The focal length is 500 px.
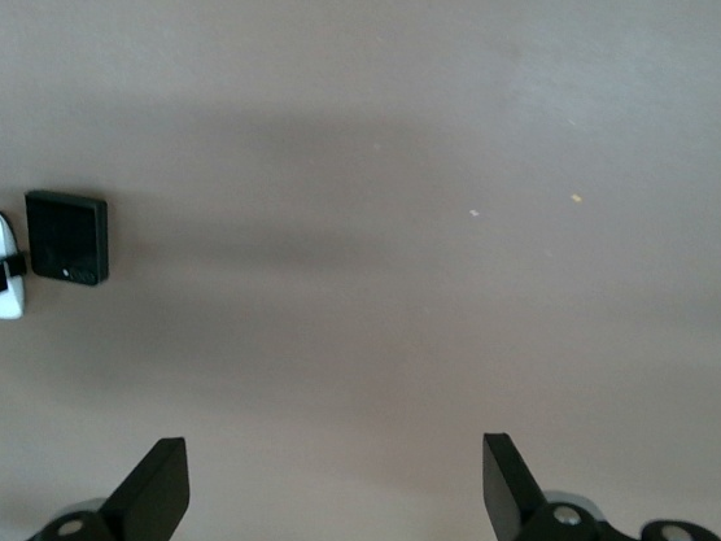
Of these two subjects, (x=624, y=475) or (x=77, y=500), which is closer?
(x=624, y=475)

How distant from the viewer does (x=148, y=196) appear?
462mm

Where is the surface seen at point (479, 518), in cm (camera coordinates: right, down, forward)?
(12.3, 25.7, 52.0)

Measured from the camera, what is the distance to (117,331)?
0.515m

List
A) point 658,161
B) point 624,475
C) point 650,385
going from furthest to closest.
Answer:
point 624,475 > point 650,385 > point 658,161

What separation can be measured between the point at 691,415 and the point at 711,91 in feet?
0.923

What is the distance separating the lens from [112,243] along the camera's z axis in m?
0.483

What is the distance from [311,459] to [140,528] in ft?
1.412

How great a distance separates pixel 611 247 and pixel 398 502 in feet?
1.096

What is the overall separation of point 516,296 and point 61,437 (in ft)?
1.713

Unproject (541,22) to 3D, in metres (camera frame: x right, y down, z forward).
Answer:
(0.136, -0.186, 0.368)

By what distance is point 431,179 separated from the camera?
1.371 feet

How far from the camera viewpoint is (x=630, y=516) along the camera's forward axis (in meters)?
0.492

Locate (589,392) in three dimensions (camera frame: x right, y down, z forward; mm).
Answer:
(210, 112, 457)

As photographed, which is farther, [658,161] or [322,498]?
[322,498]

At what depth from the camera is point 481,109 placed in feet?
1.292

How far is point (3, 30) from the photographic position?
0.433 m

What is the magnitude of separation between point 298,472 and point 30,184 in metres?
0.391

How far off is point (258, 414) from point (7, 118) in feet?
1.204

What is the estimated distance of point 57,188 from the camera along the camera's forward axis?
0.474 metres

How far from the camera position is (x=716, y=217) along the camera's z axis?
1.286ft

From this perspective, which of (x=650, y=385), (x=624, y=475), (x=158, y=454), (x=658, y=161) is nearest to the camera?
(x=158, y=454)
